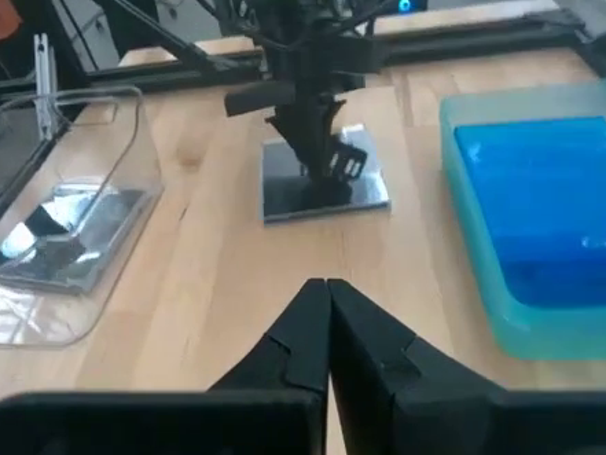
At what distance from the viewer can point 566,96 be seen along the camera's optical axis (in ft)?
1.419

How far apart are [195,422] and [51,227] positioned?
51.5cm

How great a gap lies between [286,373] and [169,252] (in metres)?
0.382

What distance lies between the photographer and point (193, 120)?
0.605 metres

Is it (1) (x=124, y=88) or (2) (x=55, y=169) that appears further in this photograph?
(1) (x=124, y=88)

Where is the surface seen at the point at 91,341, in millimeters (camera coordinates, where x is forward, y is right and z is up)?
(355, -174, -94)

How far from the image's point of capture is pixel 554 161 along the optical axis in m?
0.402

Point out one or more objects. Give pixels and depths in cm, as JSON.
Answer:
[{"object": "case", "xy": [323, 190], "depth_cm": 44.9}, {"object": "tray", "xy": [509, 320], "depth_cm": 27.6}]

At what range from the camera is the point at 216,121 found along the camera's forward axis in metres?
0.593

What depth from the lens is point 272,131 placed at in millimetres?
557

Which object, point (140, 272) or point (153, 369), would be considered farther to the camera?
point (140, 272)

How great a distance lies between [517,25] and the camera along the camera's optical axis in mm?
649

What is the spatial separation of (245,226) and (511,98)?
0.948 feet

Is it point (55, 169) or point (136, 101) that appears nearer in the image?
point (55, 169)

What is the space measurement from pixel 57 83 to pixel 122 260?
1.294ft

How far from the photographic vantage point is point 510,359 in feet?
0.997

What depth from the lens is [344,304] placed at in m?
0.087

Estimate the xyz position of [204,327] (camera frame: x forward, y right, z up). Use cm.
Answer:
(35.1, -8.0, -8.0)
